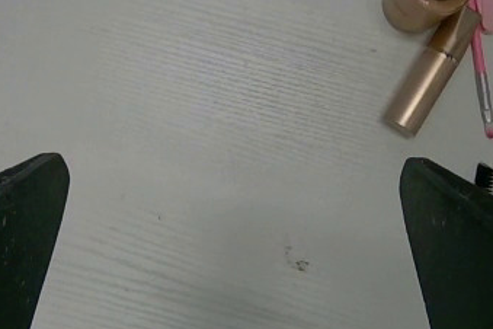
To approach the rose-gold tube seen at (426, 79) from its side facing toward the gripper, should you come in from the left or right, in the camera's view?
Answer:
Left
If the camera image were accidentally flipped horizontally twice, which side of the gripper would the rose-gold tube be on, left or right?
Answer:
Right
